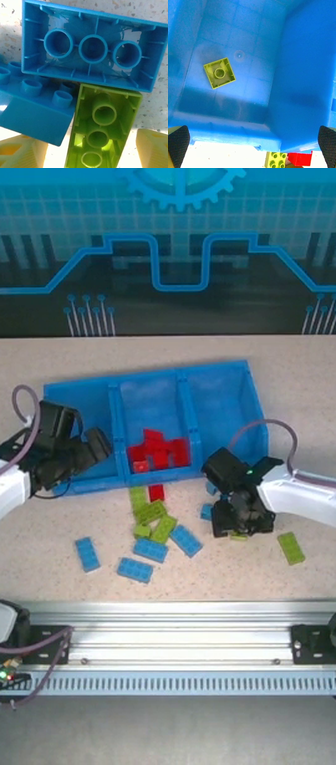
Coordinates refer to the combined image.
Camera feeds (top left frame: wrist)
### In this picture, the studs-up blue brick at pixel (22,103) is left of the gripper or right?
left

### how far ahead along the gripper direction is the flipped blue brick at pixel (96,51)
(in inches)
0.5

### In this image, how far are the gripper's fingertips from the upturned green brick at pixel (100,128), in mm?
17

